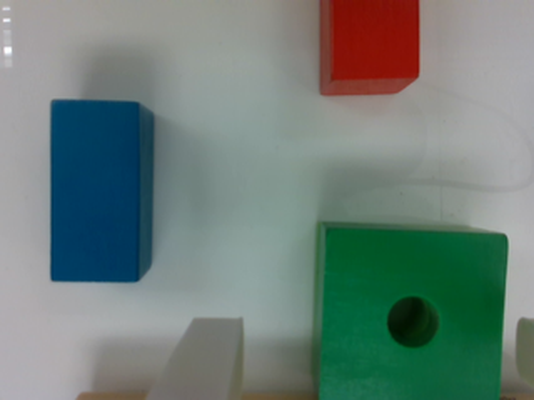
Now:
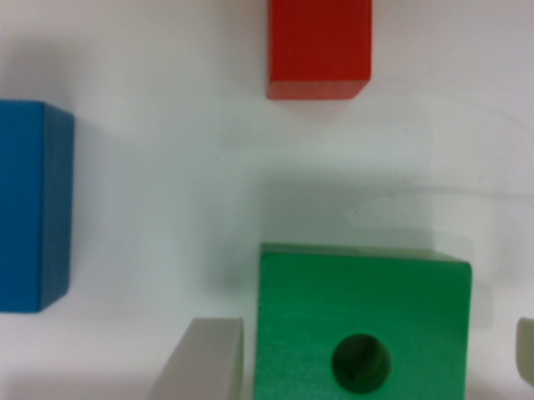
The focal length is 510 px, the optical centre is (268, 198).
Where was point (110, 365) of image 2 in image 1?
[188, 329]
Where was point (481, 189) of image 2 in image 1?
[512, 171]
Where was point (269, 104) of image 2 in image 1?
[323, 100]
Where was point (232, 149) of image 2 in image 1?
[291, 139]
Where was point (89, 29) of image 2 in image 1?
[164, 36]
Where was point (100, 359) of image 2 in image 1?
[179, 324]
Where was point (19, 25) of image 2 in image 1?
[103, 34]
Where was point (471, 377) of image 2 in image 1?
[503, 337]
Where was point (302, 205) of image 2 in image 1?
[353, 188]
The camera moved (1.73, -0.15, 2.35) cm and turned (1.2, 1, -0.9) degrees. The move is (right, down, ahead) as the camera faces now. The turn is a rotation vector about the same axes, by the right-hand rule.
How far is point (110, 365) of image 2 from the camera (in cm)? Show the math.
Match in image 1: (188, 329)
Lens distortion: small
Without the rotation = (188, 329) rotated by (-1.2, -1, 0.9) degrees = (176, 339)
Shift in x = 176 - 110 = 66 px
Pixels from centre = 176 - 268 = -92 px
Depth = (focal length * move right - pixels from centre * move ahead) / shift = (510 * 1.73 - (-92) * 2.35) / 66 = (882.3 - (-216.2)) / 66 = 1098.5 / 66 = 16.6 cm
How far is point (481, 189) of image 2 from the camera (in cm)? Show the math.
Match in image 1: (512, 171)
Lens distortion: small
Without the rotation = (512, 171) rotated by (-1.2, -1, 0.9) degrees = (501, 186)
Shift in x = 501 - 481 = 20 px
Pixels from centre = 501 - 268 = 233 px
Depth = (focal length * move right - pixels from centre * move ahead) / shift = (510 * 1.73 - 233 * 2.35) / 20 = (882.3 - 547.55) / 20 = 334.75 / 20 = 16.7 cm
